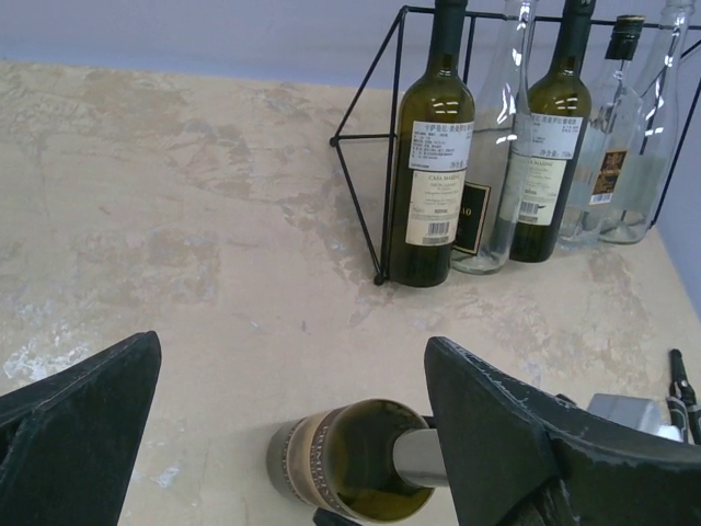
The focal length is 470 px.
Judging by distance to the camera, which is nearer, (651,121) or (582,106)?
(582,106)

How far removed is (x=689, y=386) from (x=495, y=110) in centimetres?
49.0

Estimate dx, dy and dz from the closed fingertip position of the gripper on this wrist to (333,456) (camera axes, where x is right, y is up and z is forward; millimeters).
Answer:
(8, -95, 144)

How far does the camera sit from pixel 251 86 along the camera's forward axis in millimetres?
599

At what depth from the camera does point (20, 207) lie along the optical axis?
1.430ft

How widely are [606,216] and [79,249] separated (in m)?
0.640

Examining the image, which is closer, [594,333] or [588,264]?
[594,333]

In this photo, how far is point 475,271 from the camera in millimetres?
564

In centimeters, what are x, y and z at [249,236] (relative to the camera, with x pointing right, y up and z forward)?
(-11.3, 3.0, 51.9)

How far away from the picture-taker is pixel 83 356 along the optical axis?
41.0 centimetres

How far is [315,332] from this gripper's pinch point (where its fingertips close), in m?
0.363

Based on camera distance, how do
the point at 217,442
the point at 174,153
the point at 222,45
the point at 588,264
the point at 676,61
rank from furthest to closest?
1. the point at 588,264
2. the point at 676,61
3. the point at 222,45
4. the point at 174,153
5. the point at 217,442

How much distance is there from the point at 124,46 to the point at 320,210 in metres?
0.297

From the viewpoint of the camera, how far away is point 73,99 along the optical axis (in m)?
0.500

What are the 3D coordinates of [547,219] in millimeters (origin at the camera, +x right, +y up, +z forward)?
(231, 51, 575)

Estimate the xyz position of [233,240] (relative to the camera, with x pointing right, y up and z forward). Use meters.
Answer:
(-0.128, 0.024, 0.510)

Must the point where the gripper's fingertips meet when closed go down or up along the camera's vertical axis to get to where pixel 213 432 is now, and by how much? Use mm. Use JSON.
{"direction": "down", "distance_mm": 132}

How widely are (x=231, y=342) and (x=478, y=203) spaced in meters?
0.299

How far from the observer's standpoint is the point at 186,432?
42.1 centimetres

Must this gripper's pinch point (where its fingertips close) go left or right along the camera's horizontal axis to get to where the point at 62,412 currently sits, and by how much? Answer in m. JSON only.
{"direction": "left", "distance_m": 0.035}

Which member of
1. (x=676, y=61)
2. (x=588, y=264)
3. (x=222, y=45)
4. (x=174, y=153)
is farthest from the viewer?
(x=588, y=264)

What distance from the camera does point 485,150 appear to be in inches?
19.63

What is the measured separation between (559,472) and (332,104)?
2.028 feet

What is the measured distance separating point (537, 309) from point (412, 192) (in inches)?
10.78

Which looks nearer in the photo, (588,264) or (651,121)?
(651,121)

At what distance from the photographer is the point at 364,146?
63.0 centimetres

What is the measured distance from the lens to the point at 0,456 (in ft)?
0.215
